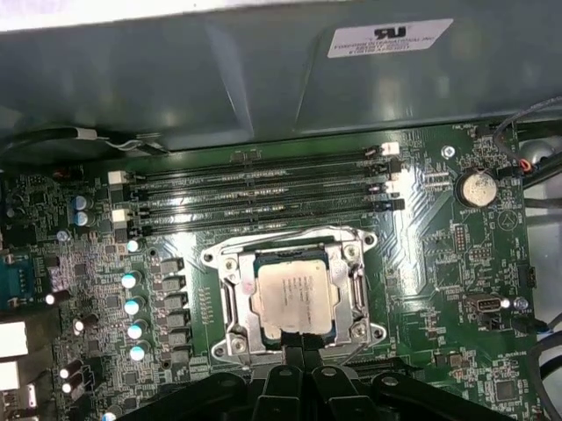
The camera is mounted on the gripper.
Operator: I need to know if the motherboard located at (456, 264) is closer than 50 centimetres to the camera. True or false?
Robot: true
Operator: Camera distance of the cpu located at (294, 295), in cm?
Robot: 19.8 centimetres
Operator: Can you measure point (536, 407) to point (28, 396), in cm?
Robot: 29.7 centimetres
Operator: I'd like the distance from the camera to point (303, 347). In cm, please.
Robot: 14.1 centimetres
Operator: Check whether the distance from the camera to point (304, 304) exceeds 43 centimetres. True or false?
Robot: false
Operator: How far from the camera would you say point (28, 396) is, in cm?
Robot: 18.9 centimetres
